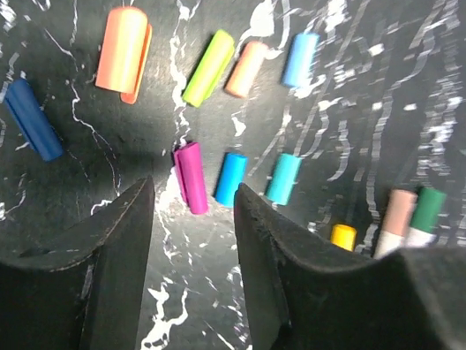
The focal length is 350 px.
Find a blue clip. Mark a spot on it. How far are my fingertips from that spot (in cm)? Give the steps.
Where the fingertips would meet: pixel (192, 188), depth ≈ 14.9 cm
Blue clip: pixel (23, 106), depth ≈ 16.8 cm
Ahead = object depth − fingertip depth = 16.8 − 14.9 = 1.9 cm
Right of the fingertips ≈ -8.3 cm
Down from the fingertips ≈ -3.7 cm
Distance = √(ahead² + right² + down²) = √(1.9² + (-8.3)² + (-3.7)²) = 9.3 cm
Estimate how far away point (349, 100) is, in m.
0.220
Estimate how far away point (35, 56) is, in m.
0.174
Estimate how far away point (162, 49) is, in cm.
18.8
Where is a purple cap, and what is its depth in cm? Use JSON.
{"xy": [188, 155], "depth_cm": 19.2}
